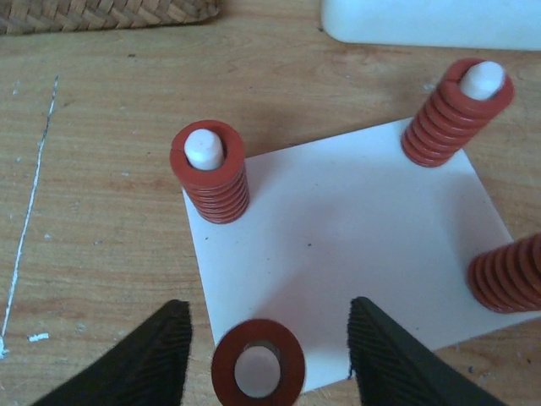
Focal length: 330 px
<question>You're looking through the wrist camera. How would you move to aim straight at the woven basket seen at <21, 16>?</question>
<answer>left 0.167 meters; up 0.085 meters</answer>
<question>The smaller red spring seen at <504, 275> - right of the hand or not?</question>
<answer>yes</answer>
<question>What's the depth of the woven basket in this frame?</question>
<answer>0.215 meters</answer>
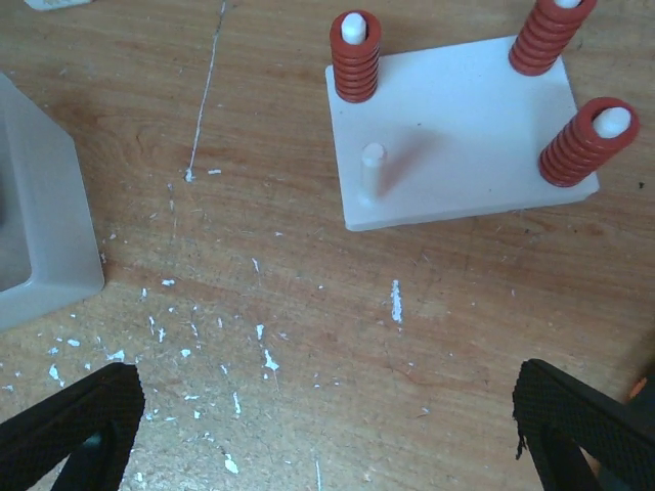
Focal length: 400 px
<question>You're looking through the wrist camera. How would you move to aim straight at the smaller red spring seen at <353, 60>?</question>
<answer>right 0.013 meters; up 0.064 meters</answer>
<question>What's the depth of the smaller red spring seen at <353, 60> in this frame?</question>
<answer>0.232 meters</answer>
